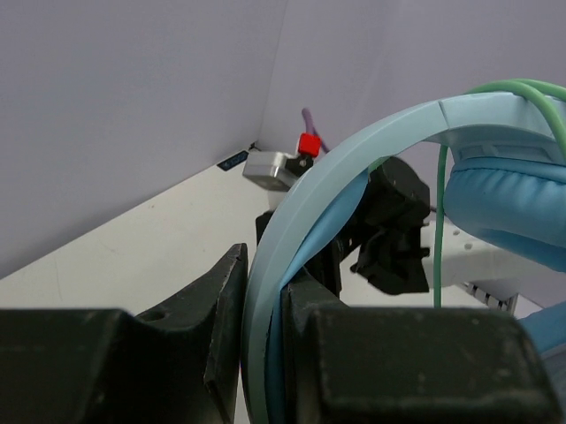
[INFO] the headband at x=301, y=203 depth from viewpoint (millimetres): 101
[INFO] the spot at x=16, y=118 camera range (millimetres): 454
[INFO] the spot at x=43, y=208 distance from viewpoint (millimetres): 563
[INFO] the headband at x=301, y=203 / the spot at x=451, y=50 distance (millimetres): 672
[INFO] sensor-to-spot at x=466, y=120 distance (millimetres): 103
